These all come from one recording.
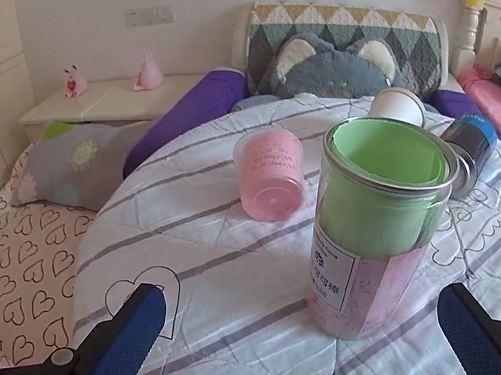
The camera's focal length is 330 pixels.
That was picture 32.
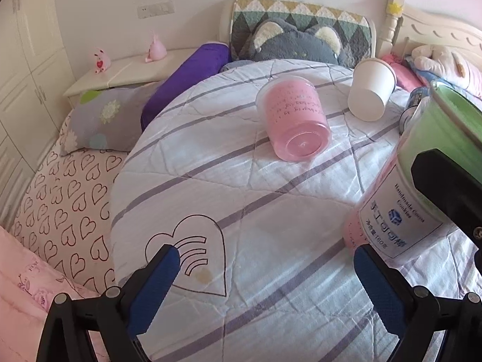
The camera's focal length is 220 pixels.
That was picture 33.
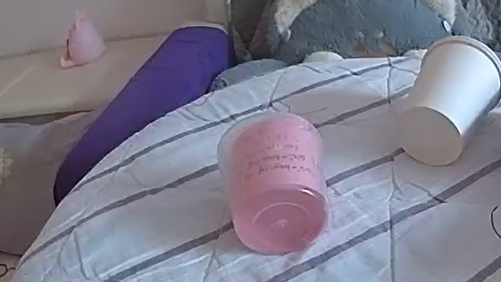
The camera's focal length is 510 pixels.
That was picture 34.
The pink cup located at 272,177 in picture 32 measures 5.7 cm across.
